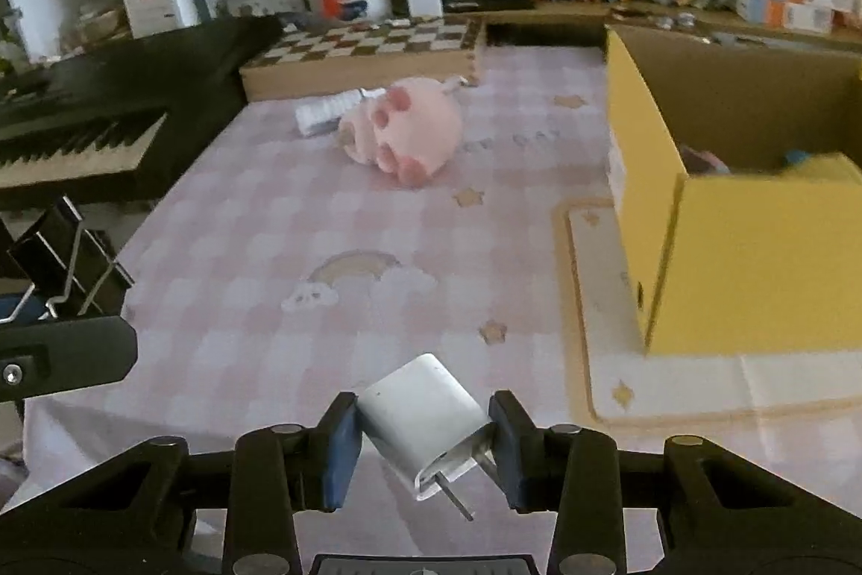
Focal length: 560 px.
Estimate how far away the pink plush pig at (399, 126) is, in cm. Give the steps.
Actual size ≈ 7.7 cm
Opposite edges: (382, 96), (430, 179)
Size in the image = √((430 − 382)² + (179 − 96)²) = 96 px
Distance = focal length × actual size ÷ size in the image = 560 × 7.7 ÷ 96 = 44.9 cm
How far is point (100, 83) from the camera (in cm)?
70.4
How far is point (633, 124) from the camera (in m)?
0.314
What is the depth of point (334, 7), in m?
0.705
